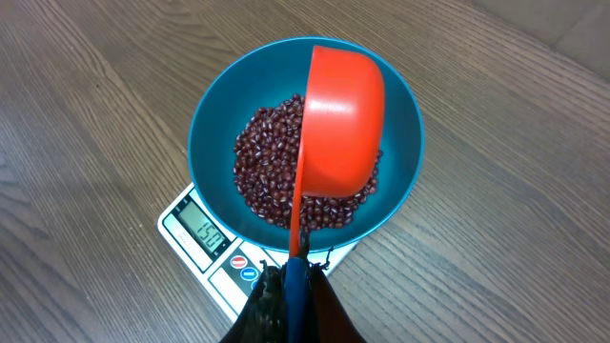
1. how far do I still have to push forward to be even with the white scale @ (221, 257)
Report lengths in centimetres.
About 14.9 cm, forward only.
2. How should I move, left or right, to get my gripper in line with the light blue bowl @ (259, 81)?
Easy: left.
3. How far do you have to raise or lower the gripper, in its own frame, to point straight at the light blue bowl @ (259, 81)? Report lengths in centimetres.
The gripper should go 3.0 cm up.
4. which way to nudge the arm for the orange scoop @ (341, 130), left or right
Easy: right.
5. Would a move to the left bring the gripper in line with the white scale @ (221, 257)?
Yes
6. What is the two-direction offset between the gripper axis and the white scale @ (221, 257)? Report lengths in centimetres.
Shift 7.4 cm left and 11.7 cm down.
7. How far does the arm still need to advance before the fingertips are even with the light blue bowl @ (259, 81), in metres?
About 0.204 m along the axis.
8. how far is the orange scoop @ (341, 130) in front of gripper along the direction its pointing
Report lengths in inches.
About 2.0 in.
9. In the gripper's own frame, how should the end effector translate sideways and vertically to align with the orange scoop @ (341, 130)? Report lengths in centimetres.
Shift 1.6 cm right and 3.4 cm up.
